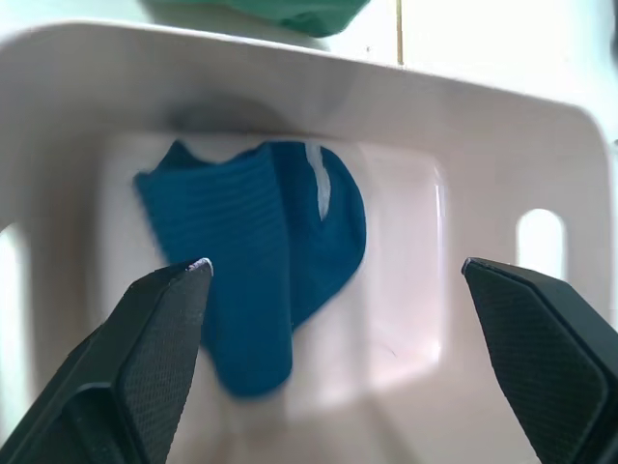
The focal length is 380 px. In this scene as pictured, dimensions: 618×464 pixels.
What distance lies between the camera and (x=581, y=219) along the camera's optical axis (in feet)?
0.60

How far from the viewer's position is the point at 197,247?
0.16 metres

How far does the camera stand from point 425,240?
0.24 m

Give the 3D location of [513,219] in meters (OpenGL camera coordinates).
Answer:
(0.117, 0.005, -0.214)

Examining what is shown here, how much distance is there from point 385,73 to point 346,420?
17.2 cm

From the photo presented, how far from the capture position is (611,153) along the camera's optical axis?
0.17 metres

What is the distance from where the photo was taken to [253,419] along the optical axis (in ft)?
0.63

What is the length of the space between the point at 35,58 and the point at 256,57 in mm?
50

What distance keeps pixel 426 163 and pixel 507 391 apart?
177 millimetres

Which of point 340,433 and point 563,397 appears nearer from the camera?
point 563,397

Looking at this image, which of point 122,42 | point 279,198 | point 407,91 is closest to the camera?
point 122,42

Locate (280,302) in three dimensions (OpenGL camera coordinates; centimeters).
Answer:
(-1.3, -3.5, -18.0)

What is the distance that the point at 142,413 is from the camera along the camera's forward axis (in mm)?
62

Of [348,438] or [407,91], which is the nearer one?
[407,91]

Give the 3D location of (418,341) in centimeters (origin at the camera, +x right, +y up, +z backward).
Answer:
(7.2, -7.4, -24.6)

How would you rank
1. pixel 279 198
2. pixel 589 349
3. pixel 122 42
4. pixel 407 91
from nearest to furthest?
pixel 589 349 < pixel 122 42 < pixel 407 91 < pixel 279 198

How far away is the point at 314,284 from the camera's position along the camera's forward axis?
0.678ft

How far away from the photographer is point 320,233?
205 millimetres

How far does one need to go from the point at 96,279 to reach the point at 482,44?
0.29 m

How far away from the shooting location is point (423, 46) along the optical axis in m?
0.24

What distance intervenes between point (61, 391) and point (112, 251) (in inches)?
4.56

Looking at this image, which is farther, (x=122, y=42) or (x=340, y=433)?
(x=340, y=433)

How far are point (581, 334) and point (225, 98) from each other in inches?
4.59
